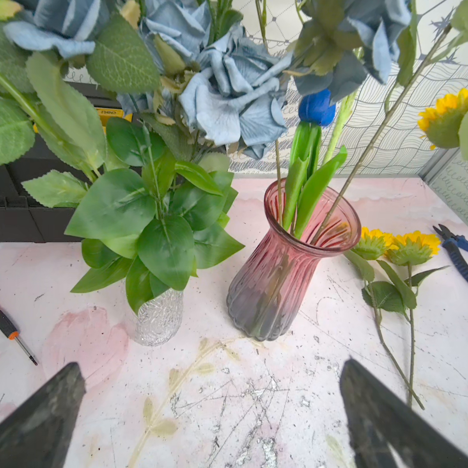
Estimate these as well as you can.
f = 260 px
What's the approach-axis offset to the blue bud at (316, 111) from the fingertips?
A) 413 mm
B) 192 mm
B)

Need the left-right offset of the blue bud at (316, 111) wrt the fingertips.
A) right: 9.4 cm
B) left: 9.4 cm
A)

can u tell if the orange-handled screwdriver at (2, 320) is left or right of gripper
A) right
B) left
B)

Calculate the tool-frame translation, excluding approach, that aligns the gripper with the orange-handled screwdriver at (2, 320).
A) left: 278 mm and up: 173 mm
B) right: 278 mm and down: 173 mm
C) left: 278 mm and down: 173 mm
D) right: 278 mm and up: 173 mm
C)

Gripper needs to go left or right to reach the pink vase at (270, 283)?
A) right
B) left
A)

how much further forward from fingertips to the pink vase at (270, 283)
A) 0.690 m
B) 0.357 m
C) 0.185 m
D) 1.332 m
C)

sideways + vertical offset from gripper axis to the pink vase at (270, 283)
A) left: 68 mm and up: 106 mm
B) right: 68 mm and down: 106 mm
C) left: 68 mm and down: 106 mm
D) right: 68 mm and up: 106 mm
B)

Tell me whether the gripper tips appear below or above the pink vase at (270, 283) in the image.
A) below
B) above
A)

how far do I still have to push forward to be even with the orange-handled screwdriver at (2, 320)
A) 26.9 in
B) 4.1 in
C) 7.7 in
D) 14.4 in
C)

